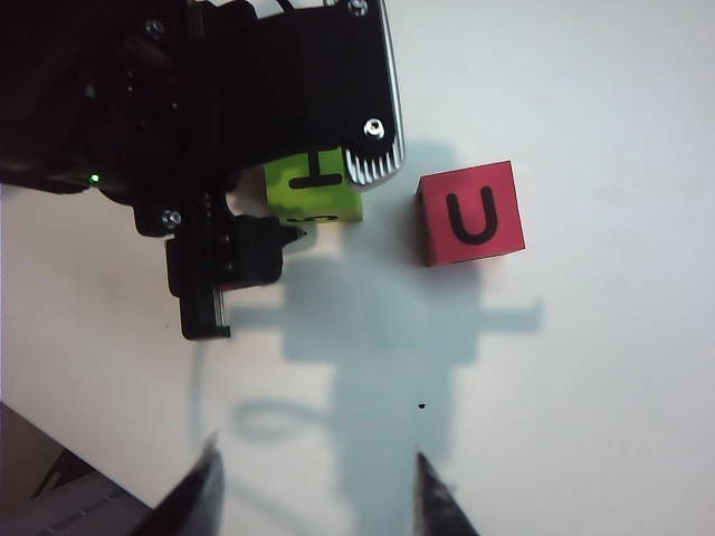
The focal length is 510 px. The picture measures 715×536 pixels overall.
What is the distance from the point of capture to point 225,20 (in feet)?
0.733

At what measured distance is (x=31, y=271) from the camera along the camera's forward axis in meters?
0.347

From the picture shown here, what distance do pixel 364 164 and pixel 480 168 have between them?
0.124m

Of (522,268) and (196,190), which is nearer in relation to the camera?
(196,190)

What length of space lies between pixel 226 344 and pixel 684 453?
302mm

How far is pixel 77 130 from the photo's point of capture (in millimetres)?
154

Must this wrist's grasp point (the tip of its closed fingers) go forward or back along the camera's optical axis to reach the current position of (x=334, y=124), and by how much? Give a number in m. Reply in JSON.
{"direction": "forward", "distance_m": 0.080}

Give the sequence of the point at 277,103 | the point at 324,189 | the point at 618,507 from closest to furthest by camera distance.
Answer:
1. the point at 277,103
2. the point at 324,189
3. the point at 618,507

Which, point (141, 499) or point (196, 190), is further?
point (141, 499)

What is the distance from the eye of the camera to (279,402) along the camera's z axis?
335 mm

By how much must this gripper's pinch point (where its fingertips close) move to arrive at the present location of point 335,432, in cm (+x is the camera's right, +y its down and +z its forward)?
(-0.9, 7.2, 23.7)

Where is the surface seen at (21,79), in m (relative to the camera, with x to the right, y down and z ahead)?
(-0.083, -0.045, 0.123)

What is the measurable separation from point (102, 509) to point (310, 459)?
51.3 centimetres

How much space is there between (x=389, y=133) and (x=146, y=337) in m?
0.245

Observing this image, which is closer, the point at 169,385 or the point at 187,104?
the point at 187,104

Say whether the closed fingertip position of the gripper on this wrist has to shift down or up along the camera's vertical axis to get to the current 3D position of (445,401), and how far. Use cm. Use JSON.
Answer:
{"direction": "down", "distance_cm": 5.1}

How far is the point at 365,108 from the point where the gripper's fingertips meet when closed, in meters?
0.122

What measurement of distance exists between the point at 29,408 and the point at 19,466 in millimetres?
986

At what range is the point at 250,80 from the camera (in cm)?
18.4

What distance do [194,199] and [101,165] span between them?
3.9 cm

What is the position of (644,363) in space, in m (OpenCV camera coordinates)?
(0.178, 0.062, 0.325)

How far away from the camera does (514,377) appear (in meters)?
0.329

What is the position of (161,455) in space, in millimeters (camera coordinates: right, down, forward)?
(-134, 125, 337)

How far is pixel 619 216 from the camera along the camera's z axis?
33.0cm

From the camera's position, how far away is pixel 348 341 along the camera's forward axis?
1.099 ft

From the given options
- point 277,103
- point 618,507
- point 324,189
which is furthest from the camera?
point 618,507

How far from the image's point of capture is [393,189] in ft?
1.108
